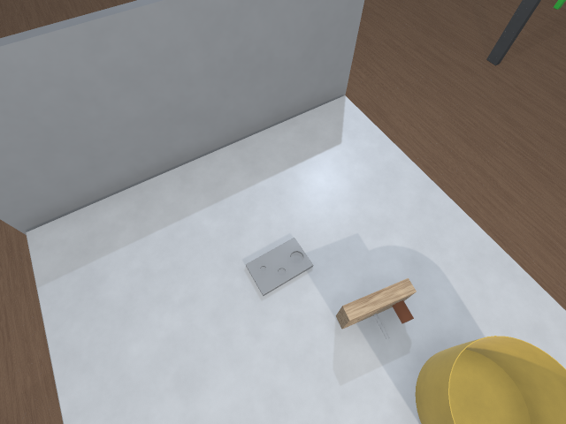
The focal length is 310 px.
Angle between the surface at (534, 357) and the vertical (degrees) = 0
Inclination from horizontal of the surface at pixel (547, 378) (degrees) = 89
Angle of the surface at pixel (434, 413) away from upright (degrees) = 1
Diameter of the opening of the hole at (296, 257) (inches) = 1.0
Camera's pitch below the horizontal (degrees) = 60
